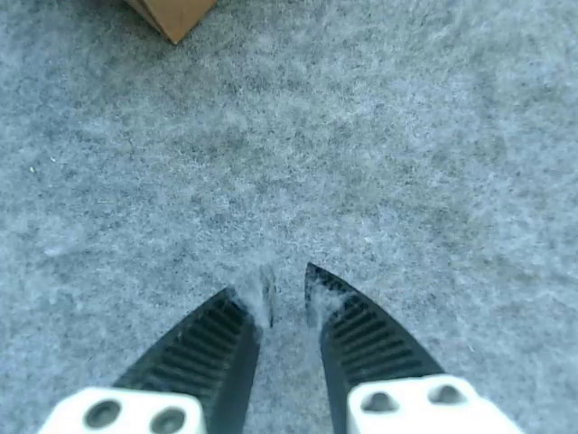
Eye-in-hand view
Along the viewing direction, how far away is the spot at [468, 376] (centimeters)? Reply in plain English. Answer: The camera is separated from the spot at [468, 376] by 12.6 centimeters.
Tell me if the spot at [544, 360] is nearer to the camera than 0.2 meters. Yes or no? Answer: Yes.
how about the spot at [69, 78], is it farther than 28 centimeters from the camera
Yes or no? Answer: No.
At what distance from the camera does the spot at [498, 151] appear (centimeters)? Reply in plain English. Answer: The spot at [498, 151] lies at roughly 13.1 centimeters from the camera.
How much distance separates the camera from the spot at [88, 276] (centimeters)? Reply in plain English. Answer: The spot at [88, 276] is at a depth of 14.0 centimeters.
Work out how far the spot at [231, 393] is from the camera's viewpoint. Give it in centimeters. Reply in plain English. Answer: The spot at [231, 393] lies at roughly 8.7 centimeters from the camera.
